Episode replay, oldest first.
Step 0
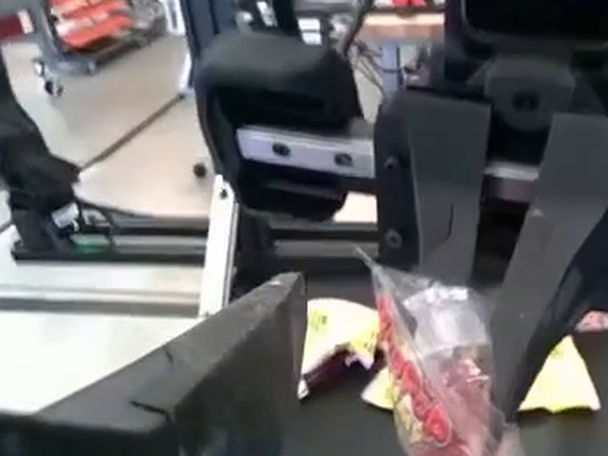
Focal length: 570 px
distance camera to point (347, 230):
63.0 cm
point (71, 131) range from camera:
364.8 cm
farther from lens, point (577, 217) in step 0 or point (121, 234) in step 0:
Point (121, 234) in step 0
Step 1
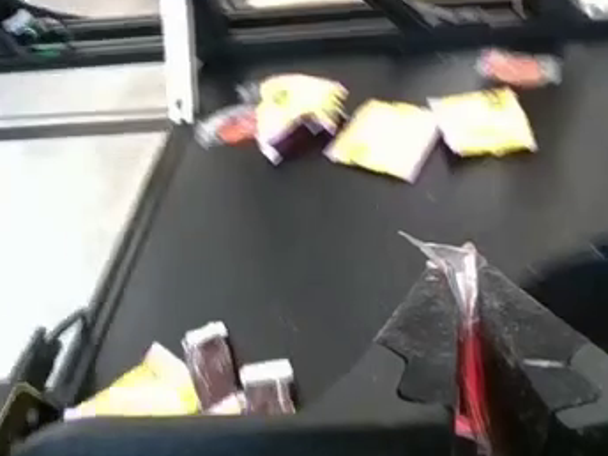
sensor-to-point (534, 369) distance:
6.5 cm
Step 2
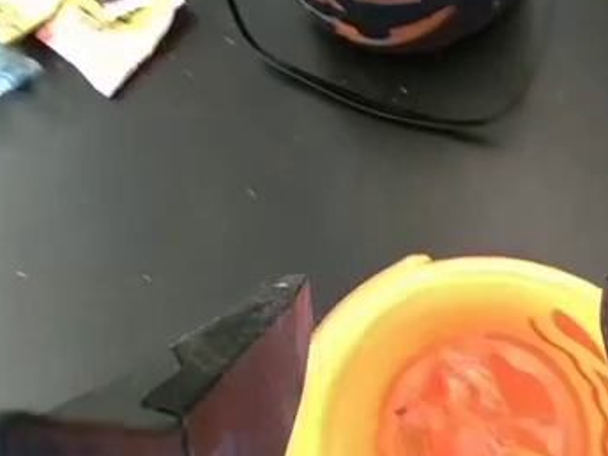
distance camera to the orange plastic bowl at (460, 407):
28.3 cm
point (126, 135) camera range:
37.8 cm
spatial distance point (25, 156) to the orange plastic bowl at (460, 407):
30.5 cm
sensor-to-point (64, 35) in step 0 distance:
446.4 cm
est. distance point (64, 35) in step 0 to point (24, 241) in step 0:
427.4 cm
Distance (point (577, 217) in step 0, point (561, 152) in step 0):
1.7 cm
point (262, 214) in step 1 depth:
47.8 cm
